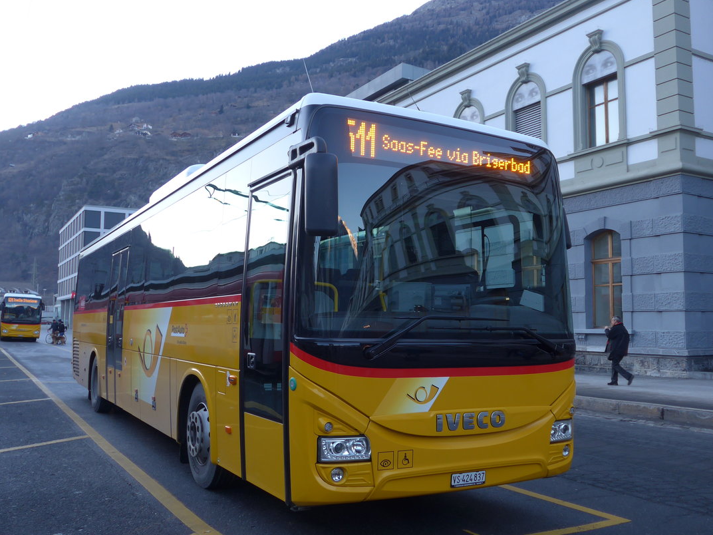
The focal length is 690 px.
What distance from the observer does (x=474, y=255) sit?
181 inches

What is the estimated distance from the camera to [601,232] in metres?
18.6

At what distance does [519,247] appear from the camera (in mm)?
4850

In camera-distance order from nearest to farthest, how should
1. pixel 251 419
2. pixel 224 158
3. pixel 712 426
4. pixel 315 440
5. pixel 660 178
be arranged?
1. pixel 315 440
2. pixel 251 419
3. pixel 224 158
4. pixel 712 426
5. pixel 660 178

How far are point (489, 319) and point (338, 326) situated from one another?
1074mm

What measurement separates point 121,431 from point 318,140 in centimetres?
647

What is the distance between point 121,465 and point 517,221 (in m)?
4.76

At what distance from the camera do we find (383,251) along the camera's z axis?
14.1 feet

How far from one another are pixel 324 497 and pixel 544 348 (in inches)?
72.0

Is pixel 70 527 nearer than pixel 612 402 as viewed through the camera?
Yes

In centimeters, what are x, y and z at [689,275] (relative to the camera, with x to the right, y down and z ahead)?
(790, 18, 1619)

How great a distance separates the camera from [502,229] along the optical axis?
4786 millimetres

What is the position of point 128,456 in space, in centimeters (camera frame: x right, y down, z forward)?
(-248, 206, 750)

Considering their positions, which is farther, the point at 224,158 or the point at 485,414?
the point at 224,158

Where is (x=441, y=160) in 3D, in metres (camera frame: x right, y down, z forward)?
(0.59, -0.74, 4.77)

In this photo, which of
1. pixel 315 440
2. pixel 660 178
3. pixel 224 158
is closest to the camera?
pixel 315 440

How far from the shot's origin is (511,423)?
462 centimetres

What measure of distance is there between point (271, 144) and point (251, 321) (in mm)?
1310

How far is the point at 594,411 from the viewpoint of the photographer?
11.8 meters

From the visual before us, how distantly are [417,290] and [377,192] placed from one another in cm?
68

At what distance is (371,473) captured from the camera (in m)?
4.10

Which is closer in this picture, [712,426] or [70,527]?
[70,527]

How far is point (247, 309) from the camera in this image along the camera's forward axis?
5.00m
